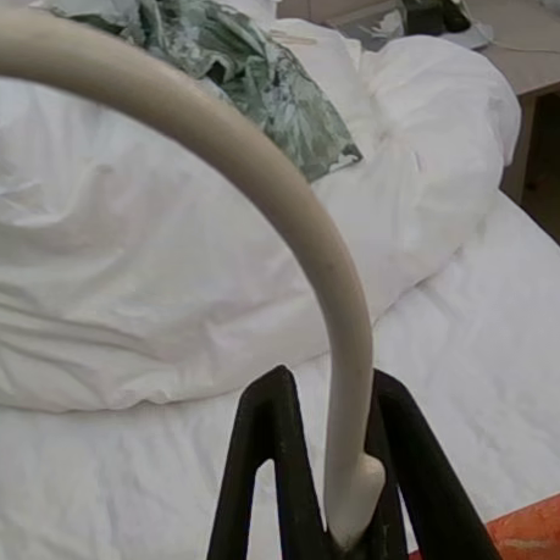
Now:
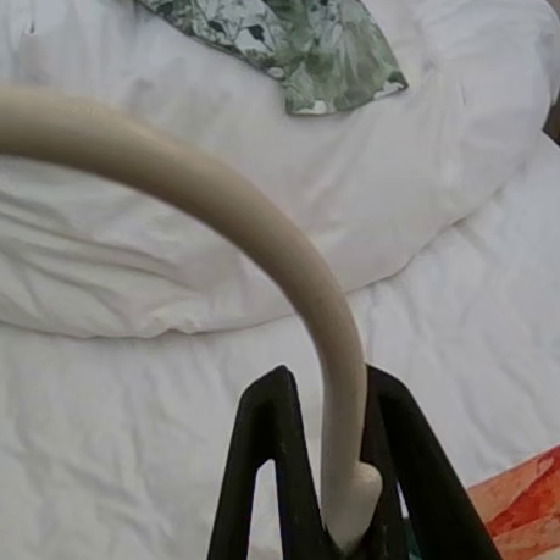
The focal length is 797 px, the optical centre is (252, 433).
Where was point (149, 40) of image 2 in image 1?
[109, 127]
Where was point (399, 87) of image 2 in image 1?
[354, 158]
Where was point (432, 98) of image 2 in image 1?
[387, 166]
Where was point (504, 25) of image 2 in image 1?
[455, 93]
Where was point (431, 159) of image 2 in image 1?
[389, 225]
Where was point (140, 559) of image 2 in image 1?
out of view
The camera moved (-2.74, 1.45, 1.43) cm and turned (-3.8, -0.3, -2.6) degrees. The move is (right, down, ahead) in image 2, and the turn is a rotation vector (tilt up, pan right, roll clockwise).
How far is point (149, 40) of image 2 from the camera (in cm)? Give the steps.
In image 1: (109, 127)
Lens distortion: small
Without the rotation = (109, 127) rotated by (3.8, 0.3, 2.6) degrees = (125, 59)
Parallax in x = 125 - 149 = -24 px
Pixels from centre = 125 - 252 = -127 px
Depth = (focal length × move right - pixels from centre × move ahead) / parallax = (797 × (-2.74) - (-127) × 1.43) / (-24) = (-2183.78 - (-181.61)) / (-24) = -2002.17 / (-24) = 83.4 cm
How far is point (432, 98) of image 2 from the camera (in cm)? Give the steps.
In image 1: (387, 166)
Lens distortion: small
Without the rotation = (387, 166) rotated by (3.8, 0.3, 2.6) degrees = (408, 112)
Parallax in x = 408 - 432 = -24 px
Pixels from centre = 408 - 252 = 156 px
Depth = (focal length × move right - pixels from centre × move ahead) / parallax = (797 × (-2.74) - 156 × 1.43) / (-24) = (-2183.78 - 223.08) / (-24) = -2406.86 / (-24) = 100.3 cm
